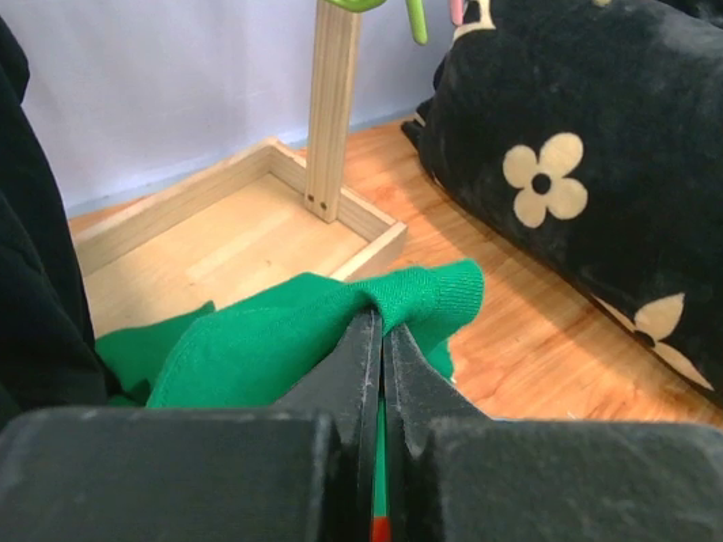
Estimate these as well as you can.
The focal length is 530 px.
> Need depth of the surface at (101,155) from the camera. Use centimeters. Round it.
Around 65 cm.
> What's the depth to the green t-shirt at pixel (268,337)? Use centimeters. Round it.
Around 16 cm.
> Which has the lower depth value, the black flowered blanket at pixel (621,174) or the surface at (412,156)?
The black flowered blanket at pixel (621,174).
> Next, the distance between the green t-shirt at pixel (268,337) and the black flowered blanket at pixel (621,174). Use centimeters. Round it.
Around 48 cm.
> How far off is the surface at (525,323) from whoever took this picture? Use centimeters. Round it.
Around 64 cm.
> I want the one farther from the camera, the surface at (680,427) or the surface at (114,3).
The surface at (114,3).
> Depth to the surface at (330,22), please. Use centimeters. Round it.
Around 52 cm.
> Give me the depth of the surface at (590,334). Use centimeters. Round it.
Around 65 cm.
